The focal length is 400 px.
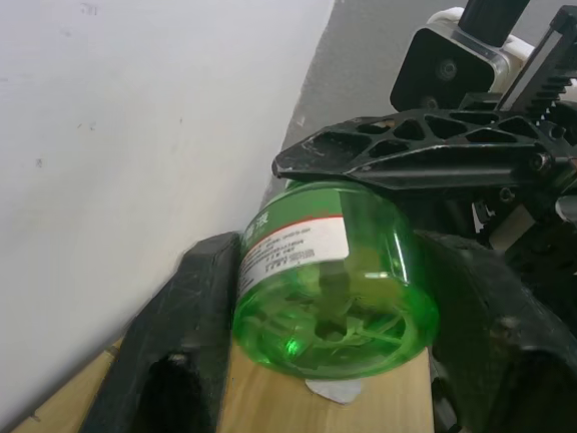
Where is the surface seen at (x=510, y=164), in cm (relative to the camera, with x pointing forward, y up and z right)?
(10.3, 1.4, 5.8)

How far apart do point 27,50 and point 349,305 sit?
0.648ft

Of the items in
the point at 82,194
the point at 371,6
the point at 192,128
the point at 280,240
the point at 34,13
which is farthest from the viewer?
the point at 371,6

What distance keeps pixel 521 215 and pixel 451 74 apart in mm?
61

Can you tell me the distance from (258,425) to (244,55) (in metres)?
0.332

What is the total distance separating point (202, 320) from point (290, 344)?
26mm

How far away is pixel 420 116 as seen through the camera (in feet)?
0.348

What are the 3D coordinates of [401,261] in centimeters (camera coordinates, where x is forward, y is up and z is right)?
(7.7, -0.9, 2.2)

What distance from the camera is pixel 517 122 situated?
0.364 ft

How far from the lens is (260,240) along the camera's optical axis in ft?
0.279

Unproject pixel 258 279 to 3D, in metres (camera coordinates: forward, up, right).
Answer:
(0.075, -0.012, -0.006)

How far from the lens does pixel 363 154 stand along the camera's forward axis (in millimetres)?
94

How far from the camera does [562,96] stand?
0.416 ft

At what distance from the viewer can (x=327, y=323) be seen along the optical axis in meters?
0.080

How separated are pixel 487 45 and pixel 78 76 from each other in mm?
205

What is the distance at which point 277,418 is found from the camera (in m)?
0.329

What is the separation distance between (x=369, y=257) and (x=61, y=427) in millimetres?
294

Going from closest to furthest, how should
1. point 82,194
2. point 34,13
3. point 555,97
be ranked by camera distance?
point 555,97
point 34,13
point 82,194

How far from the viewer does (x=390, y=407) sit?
37.8cm

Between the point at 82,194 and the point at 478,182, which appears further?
the point at 82,194

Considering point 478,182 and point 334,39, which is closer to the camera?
point 478,182

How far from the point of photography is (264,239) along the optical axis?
0.277 feet

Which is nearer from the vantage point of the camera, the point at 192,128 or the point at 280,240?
the point at 280,240
